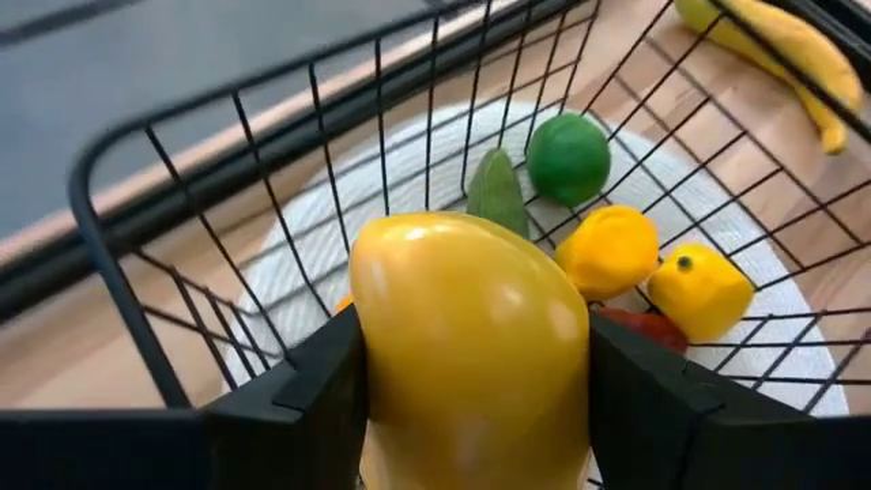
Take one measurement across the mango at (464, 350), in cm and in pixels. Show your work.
True span ≈ 4.4 cm
Endpoints: (368, 350), (588, 350)
Span in the image = 588 − 368 = 220 px
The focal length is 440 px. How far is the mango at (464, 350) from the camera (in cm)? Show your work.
Distance from the camera = focal length × true span ÷ span in the image = 440 × 4.4 ÷ 220 = 8.8 cm
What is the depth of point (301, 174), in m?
0.277
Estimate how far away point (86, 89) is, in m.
1.240
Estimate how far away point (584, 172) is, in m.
0.264
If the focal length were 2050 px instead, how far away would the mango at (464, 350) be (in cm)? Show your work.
Distance from the camera = focal length × true span ÷ span in the image = 2050 × 4.4 ÷ 220 = 41.0 cm
